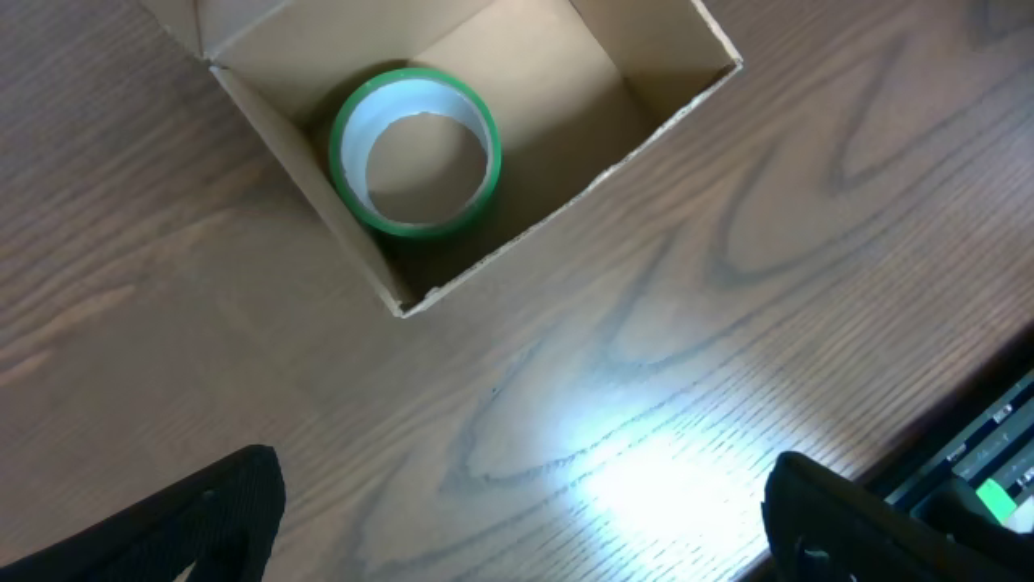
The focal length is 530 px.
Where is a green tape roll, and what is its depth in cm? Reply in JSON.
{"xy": [407, 91], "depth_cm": 28.5}
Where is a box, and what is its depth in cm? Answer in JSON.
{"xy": [590, 71], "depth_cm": 32.9}
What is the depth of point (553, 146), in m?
0.328
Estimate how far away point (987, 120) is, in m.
0.341
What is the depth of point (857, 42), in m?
0.337
